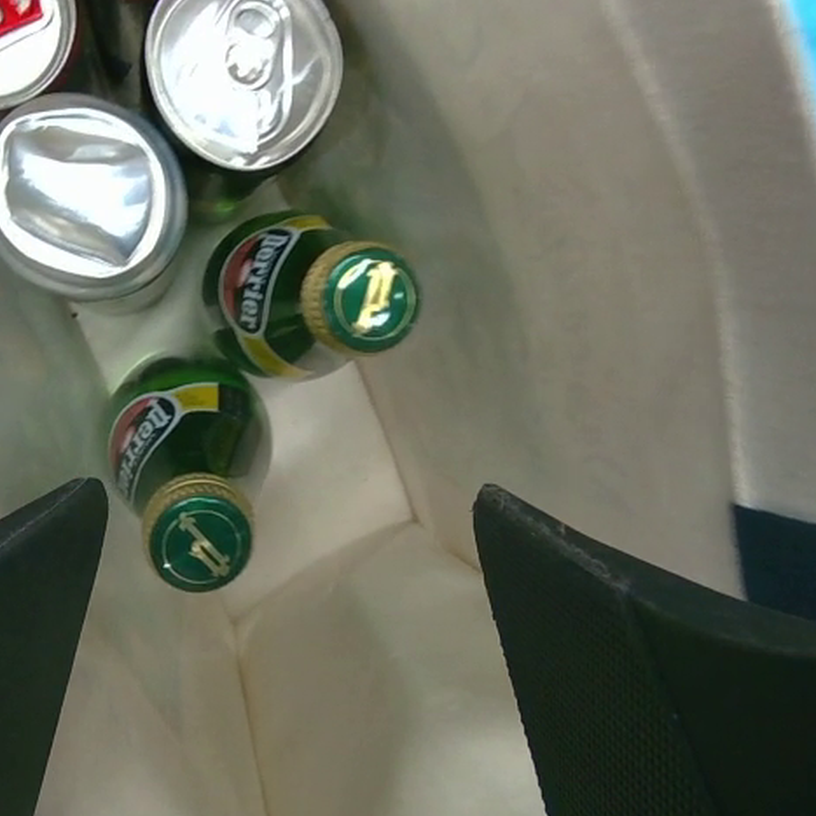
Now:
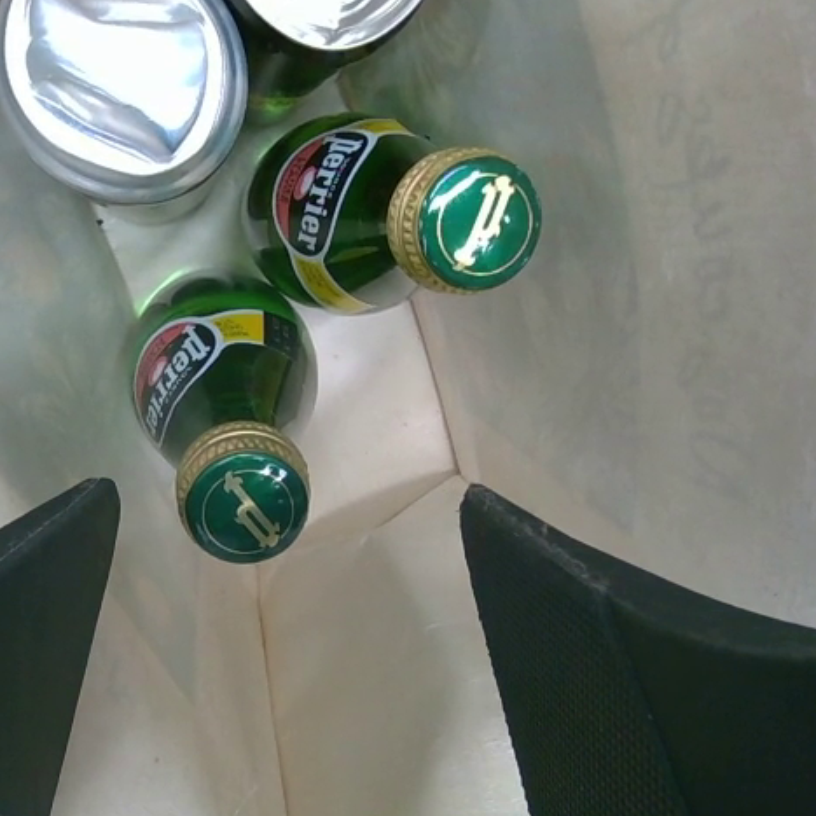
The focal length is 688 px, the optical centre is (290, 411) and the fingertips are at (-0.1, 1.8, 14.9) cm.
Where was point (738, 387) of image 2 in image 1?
[606, 414]
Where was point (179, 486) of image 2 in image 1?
[144, 531]
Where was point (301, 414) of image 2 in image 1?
[255, 471]
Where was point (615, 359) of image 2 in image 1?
[521, 401]
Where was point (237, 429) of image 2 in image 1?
[189, 479]
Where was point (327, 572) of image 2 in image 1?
[298, 620]
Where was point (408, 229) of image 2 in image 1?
[315, 307]
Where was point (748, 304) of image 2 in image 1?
[601, 347]
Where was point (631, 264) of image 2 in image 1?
[519, 322]
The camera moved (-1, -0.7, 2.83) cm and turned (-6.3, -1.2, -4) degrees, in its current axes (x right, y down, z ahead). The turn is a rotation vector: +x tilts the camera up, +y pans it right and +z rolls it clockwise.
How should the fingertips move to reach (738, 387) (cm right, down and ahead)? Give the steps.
Match in image 1: (606, 414)
Lens distortion: small
Without the rotation = (606, 414) rotated by (6.3, 1.2, 4) degrees = (627, 361)
Parallax in x = 627 - 738 = -111 px
Pixels from centre = 627 - 290 = 337 px
Depth = (focal length · move right - pixels from centre · move ahead) / parallax = (688 · (-1) - 337 · 2.83) / (-111) = (-688 - 953.71) / (-111) = -1641.71 / (-111) = 14.8 cm
Right of the camera ≈ 9.8 cm
Down from the camera ≈ -0.5 cm
From the fingertips = (right, down, depth) - fingertips = (9.8, -0.5, 14.8) - (-0.1, 1.8, 14.9) = (9.9, -2.3, -0.1) cm
Would closing now pinch that exact spot? no
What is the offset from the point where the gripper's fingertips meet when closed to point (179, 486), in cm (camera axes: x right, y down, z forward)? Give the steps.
Match in image 1: (144, 531)
Lens distortion: small
Without the rotation = (144, 531) rotated by (6.3, 1.2, 4) degrees = (155, 444)
Parallax in y = 444 - 486 = -42 px
Pixels from centre = 444 - 411 = 33 px
Depth = (focal length · move down - pixels from centre · move ahead) / parallax = (688 · (-0.7) - 33 · 2.83) / (-42) = (-481.6 - 93.39) / (-42) = -574.99 / (-42) = 13.7 cm
Right of the camera = (x - centre x) · depth / focal length = (179 - 290) · 13.7 / 688 = -2.2 cm
Down from the camera = (y - centre y) · depth / focal length = (486 - 411) · 13.7 / 688 = 1.5 cm
From the fingertips = (right, down, depth) - fingertips = (-2.2, 1.5, 13.7) - (-0.1, 1.8, 14.9) = (-2.1, -0.3, -1.2) cm
Would closing now pinch that exact spot? maybe
